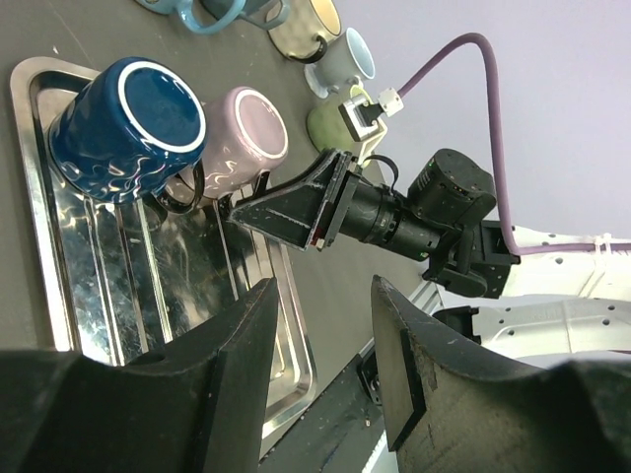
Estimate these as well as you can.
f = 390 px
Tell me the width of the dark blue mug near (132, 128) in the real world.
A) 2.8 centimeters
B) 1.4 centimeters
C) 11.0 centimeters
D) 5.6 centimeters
C
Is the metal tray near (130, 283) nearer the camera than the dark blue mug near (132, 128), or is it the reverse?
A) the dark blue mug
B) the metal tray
A
